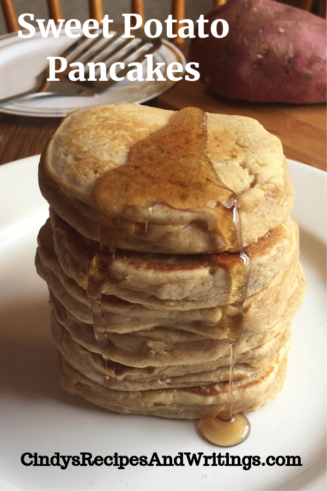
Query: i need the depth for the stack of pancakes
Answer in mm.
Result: about 282 mm
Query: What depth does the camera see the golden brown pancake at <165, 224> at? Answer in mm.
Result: about 277 mm
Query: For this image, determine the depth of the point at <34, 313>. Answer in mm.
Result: about 374 mm
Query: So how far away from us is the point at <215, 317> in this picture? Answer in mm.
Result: about 295 mm
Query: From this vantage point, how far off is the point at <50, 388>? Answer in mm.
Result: about 336 mm
